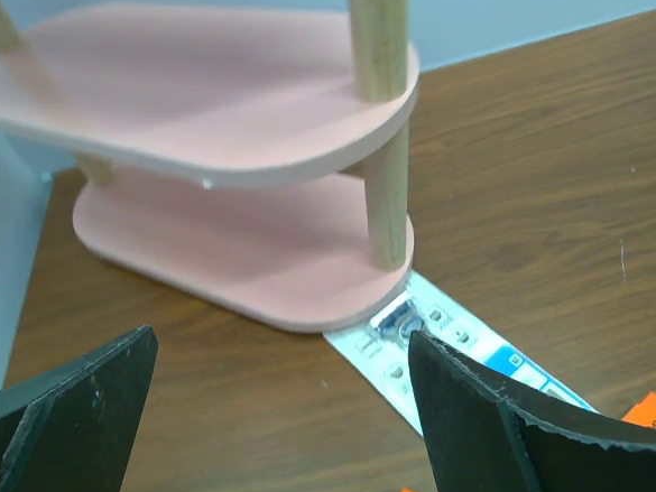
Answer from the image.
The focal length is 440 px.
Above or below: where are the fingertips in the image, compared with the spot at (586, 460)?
Above.
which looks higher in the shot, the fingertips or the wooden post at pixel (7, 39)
The wooden post at pixel (7, 39).
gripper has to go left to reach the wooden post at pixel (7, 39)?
Yep.
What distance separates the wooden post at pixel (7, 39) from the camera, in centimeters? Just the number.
38.0
